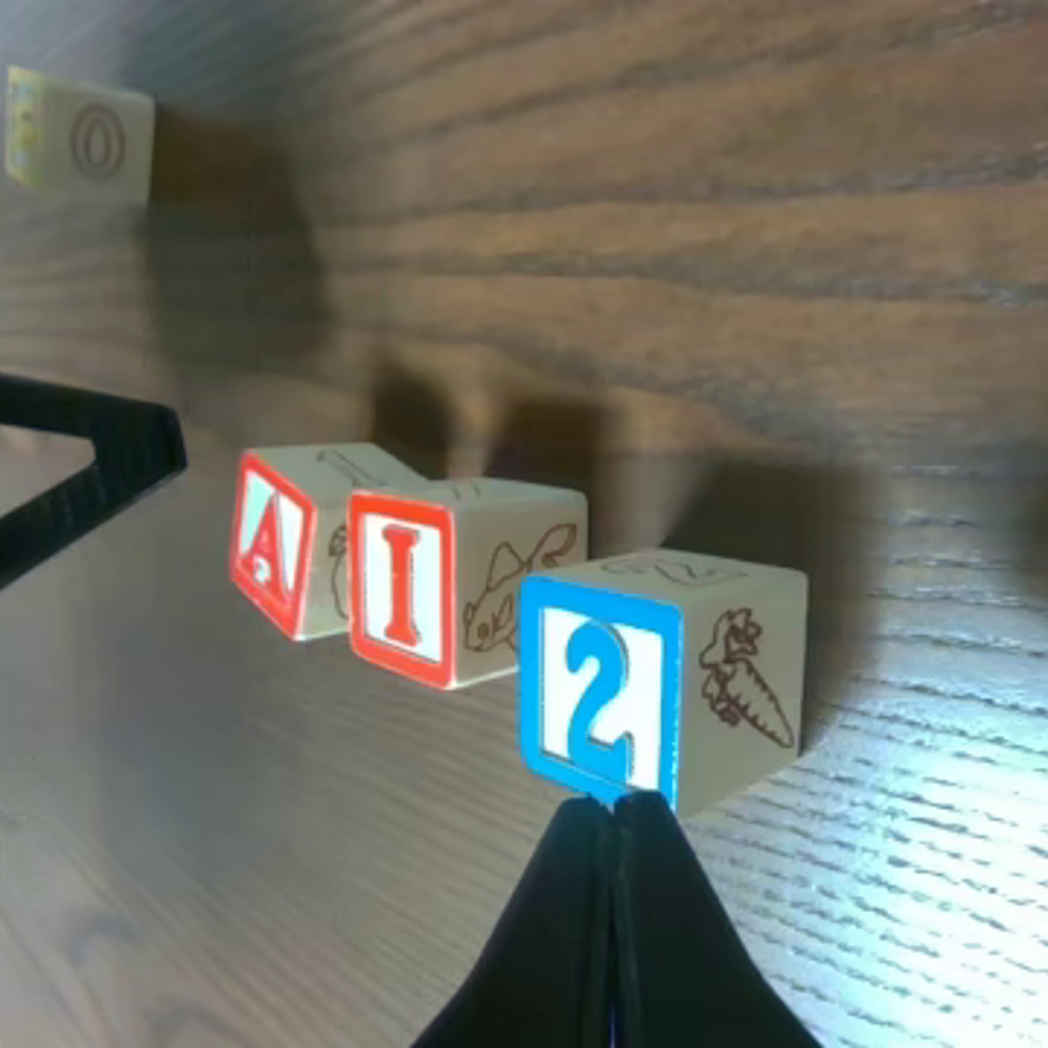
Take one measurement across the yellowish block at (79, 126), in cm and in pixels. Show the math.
Actual size ≈ 3.0 cm
Opposite edges: (67, 190), (88, 82)
Apparent size = sqrt((88 - 67)^2 + (190 - 82)^2) = 110 px
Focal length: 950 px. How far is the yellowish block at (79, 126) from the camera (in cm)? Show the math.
Depth = focal length * actual size / apparent size = 950 * 3.0 / 110 = 25.9 cm
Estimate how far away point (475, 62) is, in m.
0.17
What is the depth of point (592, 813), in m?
0.09
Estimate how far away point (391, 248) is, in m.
0.20
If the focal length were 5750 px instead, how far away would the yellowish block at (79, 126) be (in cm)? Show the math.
Depth = focal length * actual size / apparent size = 5750 * 3.0 / 110 = 156.8 cm
